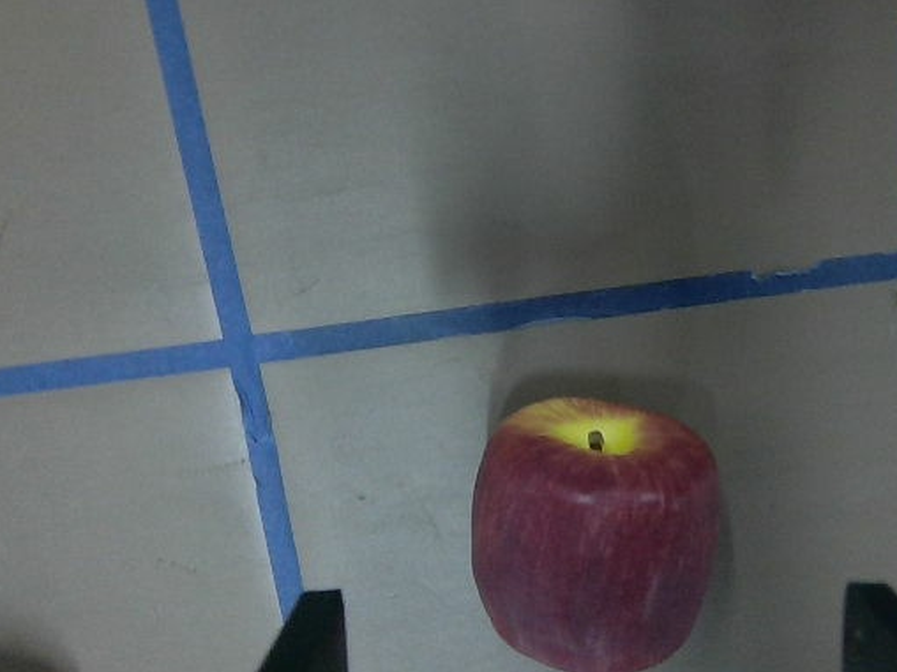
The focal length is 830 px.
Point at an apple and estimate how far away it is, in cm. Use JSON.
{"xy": [597, 505], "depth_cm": 22.1}
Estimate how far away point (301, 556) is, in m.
0.279
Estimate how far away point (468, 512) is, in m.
0.277
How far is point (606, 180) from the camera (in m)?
0.250
